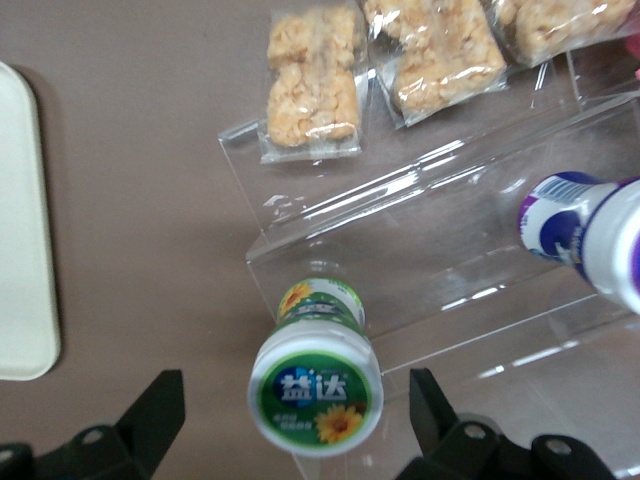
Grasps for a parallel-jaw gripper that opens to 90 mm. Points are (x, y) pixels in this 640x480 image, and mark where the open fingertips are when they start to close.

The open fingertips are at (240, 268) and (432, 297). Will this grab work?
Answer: No

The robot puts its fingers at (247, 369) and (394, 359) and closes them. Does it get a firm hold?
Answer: Yes

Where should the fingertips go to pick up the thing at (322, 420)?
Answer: [[240, 352], [399, 369]]

